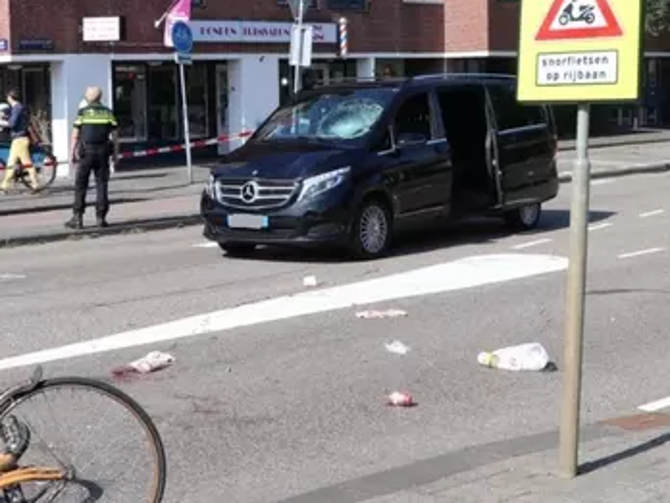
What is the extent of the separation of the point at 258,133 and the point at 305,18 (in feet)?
64.3

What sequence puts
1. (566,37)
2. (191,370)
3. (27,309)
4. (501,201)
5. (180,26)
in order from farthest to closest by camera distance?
(180,26) > (501,201) > (27,309) > (191,370) > (566,37)

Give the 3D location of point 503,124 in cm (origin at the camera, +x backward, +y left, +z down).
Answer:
(-1565, -203, -155)

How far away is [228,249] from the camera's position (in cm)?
1427

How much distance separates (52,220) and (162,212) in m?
1.67

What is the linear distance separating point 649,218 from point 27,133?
38.9ft

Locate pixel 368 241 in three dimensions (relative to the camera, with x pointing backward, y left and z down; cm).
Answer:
(-1350, -35, -10)

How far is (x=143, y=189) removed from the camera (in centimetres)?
2362

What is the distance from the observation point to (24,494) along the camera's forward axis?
4731mm

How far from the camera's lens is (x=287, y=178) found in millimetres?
13070

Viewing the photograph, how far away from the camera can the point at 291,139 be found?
14.0 metres

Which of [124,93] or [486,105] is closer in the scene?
[486,105]

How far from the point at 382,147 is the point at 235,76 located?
19.2m

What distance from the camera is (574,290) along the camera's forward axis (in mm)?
5551

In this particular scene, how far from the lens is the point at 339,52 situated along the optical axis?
32.2 m

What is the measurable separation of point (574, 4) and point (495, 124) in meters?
10.1

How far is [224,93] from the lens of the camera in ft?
108

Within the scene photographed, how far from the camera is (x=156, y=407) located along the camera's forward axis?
7.19m

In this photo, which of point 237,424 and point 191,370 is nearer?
point 237,424

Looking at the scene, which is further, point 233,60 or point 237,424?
point 233,60

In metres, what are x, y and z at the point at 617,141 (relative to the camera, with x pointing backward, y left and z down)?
(-38.52, -8.30, -3.27)

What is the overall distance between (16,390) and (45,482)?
399 mm

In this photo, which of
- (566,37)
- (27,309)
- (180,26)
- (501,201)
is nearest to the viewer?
(566,37)
